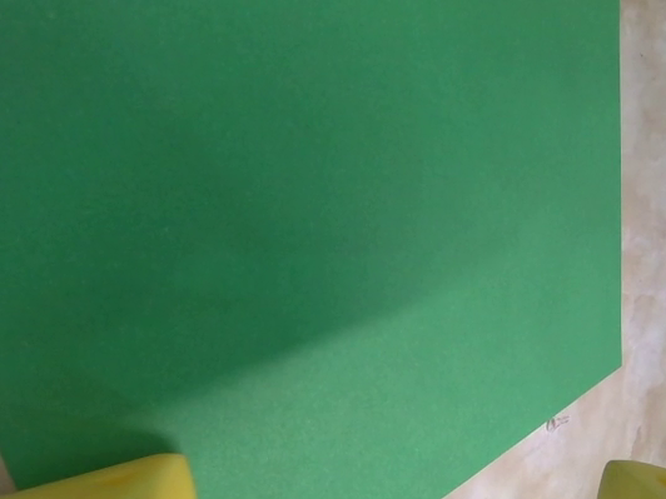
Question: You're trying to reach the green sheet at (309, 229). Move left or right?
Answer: left

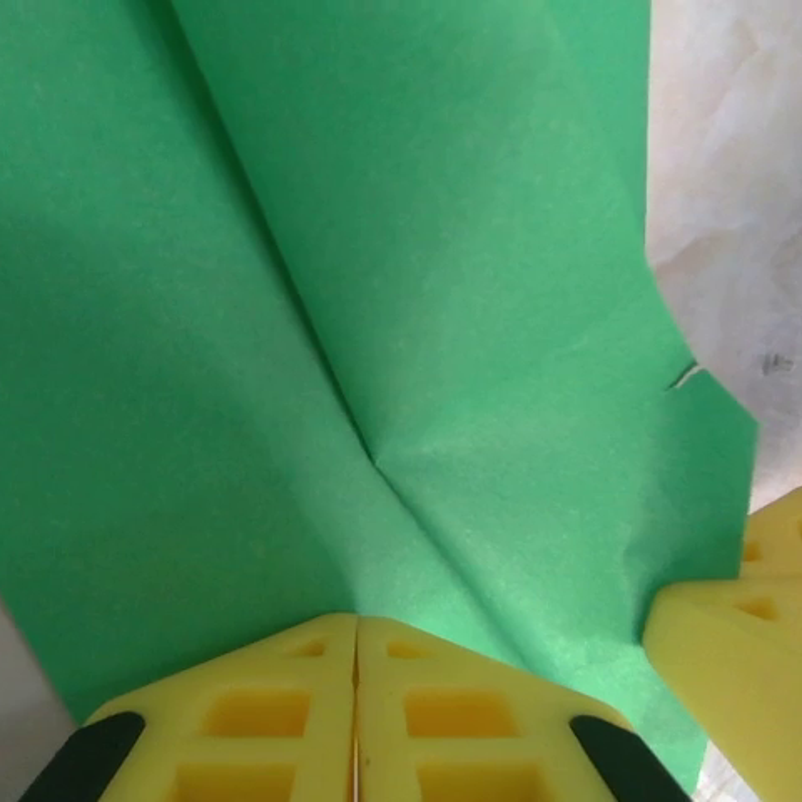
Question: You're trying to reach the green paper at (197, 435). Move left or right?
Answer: left

